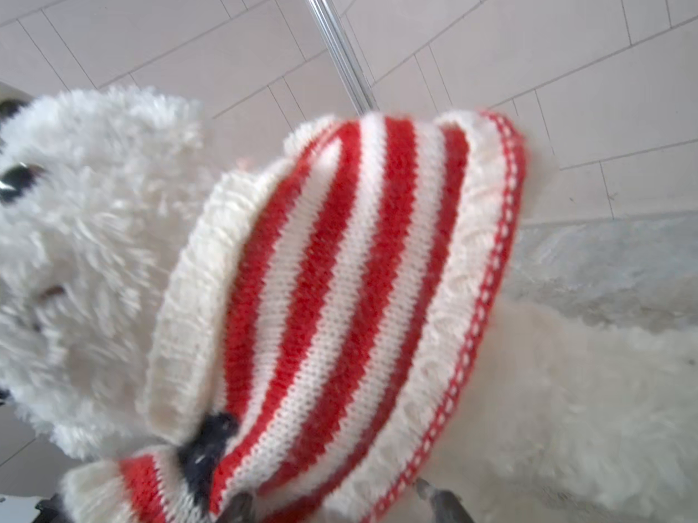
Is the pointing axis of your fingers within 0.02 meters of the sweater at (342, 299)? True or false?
False
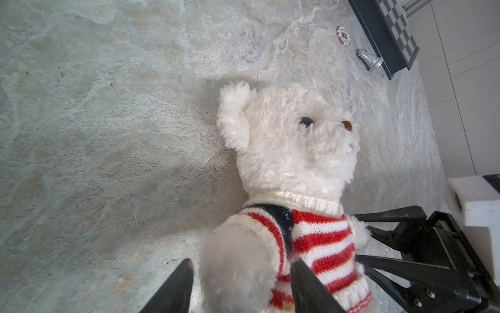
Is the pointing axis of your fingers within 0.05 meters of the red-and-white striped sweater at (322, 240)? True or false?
False
